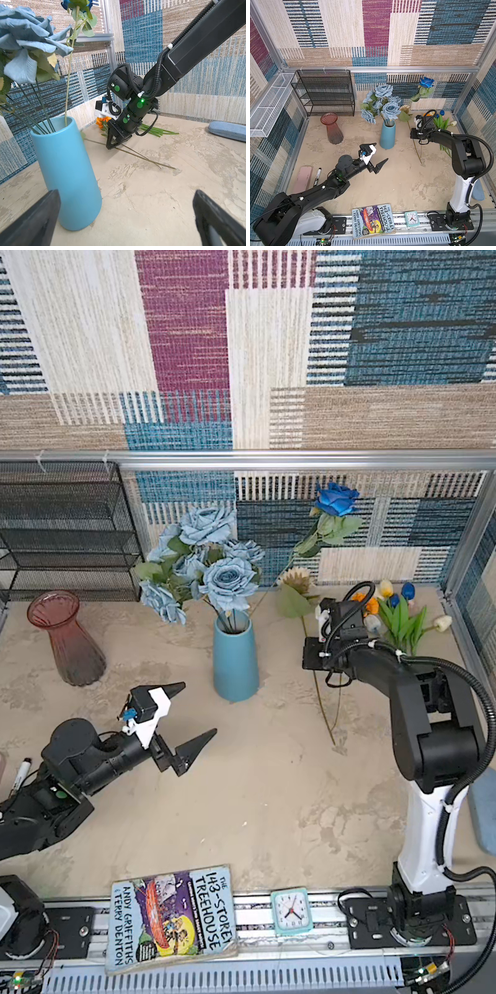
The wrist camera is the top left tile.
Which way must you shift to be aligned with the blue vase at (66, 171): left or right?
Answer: Left.
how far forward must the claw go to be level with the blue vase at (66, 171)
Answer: Roughly 11.5 cm.
